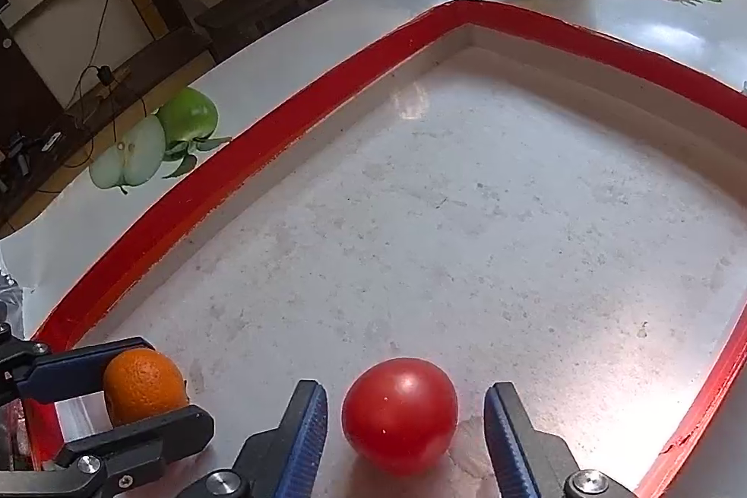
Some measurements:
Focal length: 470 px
What would you say the width of the red tomato is? Answer: 0.031 m
Depth of the orange at <143, 382> from the viewer? Answer: 0.137 m
What is the depth value of the red-rimmed tray? Answer: 0.213 m
Looking at this photo, what's the depth of the red tomato? Answer: 0.113 m
